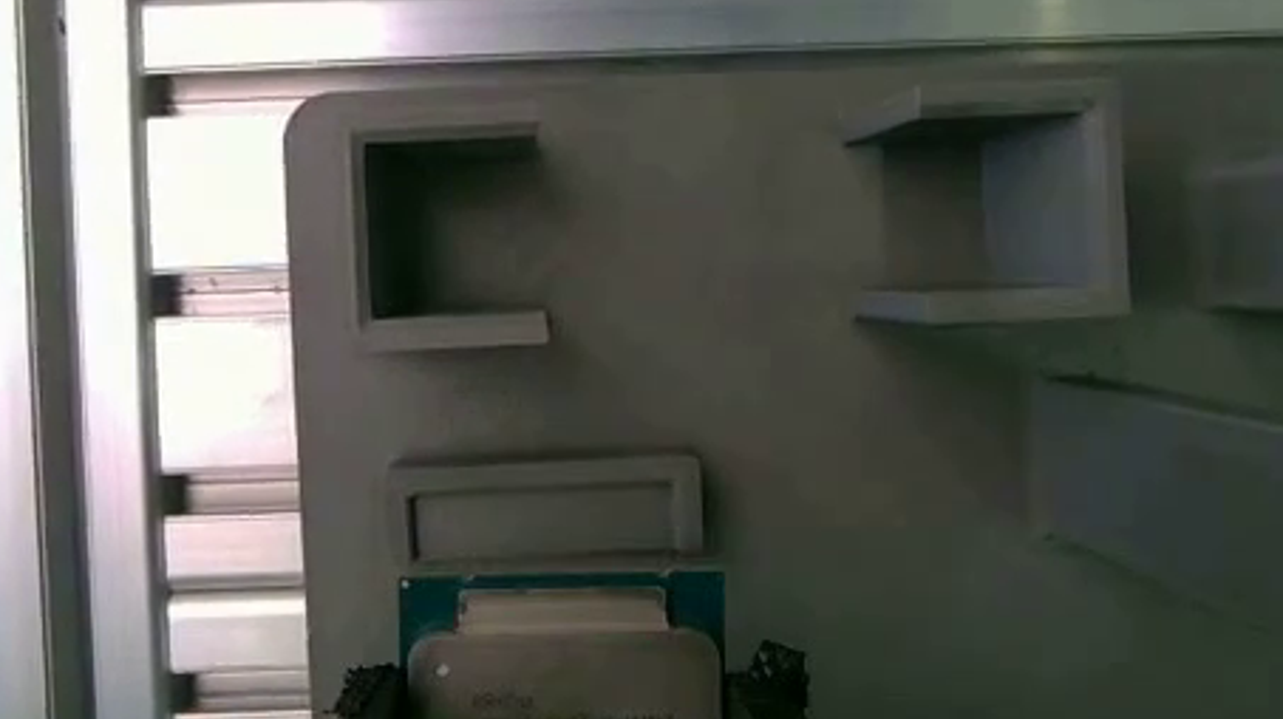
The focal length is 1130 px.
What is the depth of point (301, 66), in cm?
22.4
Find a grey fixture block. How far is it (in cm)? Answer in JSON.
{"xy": [1004, 225], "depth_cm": 20.9}
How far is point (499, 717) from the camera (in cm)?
15.1
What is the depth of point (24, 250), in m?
0.222
